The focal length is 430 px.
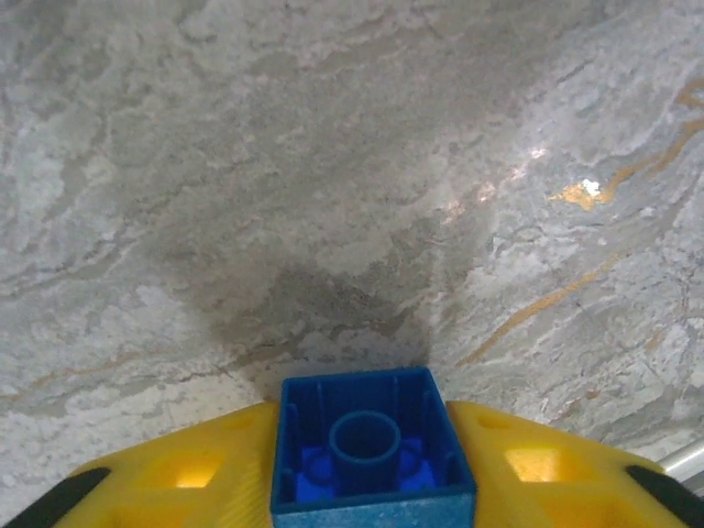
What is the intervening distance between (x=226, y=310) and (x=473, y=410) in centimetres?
5.1

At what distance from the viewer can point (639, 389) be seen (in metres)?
0.105

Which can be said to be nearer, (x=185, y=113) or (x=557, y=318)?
(x=185, y=113)

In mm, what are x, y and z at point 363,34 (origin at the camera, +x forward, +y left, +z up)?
(69, -1, 37)

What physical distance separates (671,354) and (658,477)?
5.5 centimetres

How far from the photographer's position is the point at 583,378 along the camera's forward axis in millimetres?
101

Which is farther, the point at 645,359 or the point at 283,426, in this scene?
the point at 645,359

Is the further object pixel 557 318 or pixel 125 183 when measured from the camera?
pixel 557 318

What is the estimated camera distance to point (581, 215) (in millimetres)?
85

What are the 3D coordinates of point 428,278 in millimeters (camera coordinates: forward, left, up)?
(86, -14, -3)

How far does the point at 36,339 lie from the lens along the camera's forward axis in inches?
3.20

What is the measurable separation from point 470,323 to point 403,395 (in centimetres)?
2.1

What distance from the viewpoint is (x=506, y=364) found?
97 mm

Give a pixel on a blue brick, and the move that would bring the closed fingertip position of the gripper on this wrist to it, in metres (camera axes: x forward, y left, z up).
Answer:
(365, 439), offset (-0.007, 0.000, 0.000)

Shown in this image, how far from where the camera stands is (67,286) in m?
0.078

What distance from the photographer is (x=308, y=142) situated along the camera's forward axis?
0.243 ft

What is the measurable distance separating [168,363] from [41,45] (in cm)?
5.8

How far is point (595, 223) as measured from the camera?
8.6 cm
